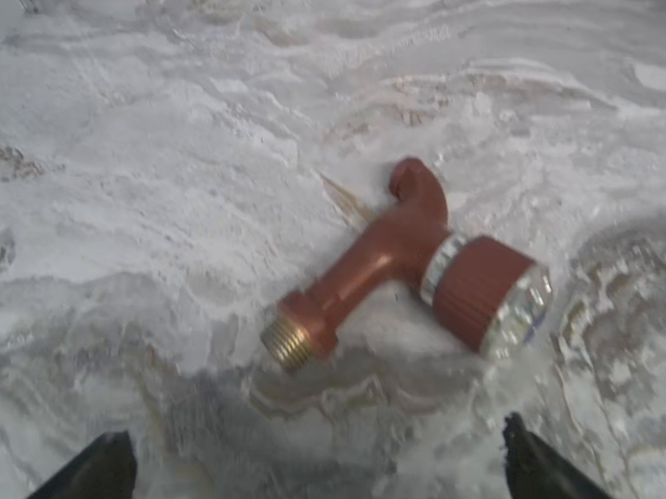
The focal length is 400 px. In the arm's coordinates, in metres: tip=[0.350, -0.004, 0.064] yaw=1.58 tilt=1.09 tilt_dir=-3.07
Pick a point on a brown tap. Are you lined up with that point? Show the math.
Brown tap: pixel (406, 264)
Going straight down, the gripper lands at: (336, 483)
Gap right in the image ≈ 0.032 m
Gap up in the image ≈ 0.070 m
Image right, in the arm's axes = (cos(yaw), sin(yaw)) = (cos(1.58), sin(1.58)) = (-0.009, 1.000)
Image up, in the arm's axes = (-sin(yaw), cos(yaw)) = (-1.000, -0.009)
Move = gap right × image right + gap up × image up = 0.032 × (-0.009, 1.000) + 0.070 × (-1.000, -0.009) = (-0.070, 0.031) m
New position = tip + move = (0.350, -0.004) + (-0.070, 0.031) = (0.280, 0.027) m
Distance to move = √((-0.070)² + 0.031²) = 0.077 m
Lined up (within 0.02 m)? 0.077 ≥ 0.02, so no
